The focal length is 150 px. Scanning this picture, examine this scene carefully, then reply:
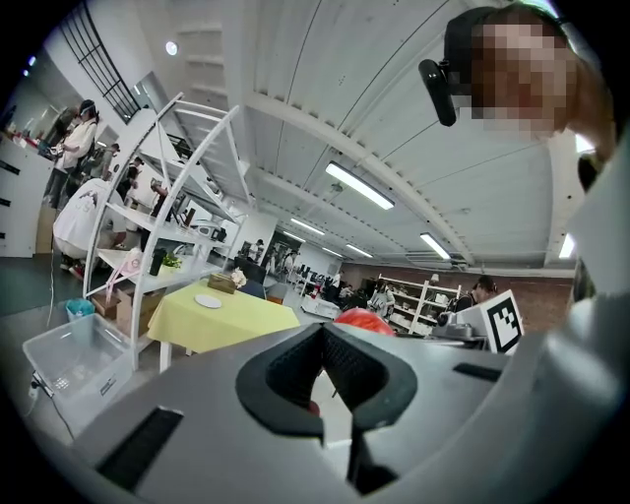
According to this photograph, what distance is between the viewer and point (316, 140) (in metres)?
1.904

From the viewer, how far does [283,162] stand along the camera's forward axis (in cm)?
269.3

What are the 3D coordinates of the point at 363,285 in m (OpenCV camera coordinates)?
(1.804, 1.350, 5.567)

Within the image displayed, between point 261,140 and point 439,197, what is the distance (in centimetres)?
317.5

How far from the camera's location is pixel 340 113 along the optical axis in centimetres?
136.8

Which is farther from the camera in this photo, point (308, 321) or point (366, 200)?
point (308, 321)

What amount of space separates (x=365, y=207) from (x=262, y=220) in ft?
13.799

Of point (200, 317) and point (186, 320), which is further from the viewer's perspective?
point (200, 317)

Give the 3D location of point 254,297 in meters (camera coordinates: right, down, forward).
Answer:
(-0.550, 0.408, 1.216)

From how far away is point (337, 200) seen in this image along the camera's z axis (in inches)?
134.50

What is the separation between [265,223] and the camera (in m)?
5.800

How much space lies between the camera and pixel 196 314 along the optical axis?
0.569m

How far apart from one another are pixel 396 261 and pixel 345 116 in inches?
192.54

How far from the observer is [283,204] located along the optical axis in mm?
4826

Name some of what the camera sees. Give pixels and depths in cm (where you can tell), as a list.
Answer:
- plate (208,301): 71.8 cm
- apple (363,320)

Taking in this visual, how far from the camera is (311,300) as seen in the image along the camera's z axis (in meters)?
4.110

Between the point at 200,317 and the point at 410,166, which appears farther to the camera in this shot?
the point at 410,166

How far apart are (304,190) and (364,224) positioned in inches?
74.06
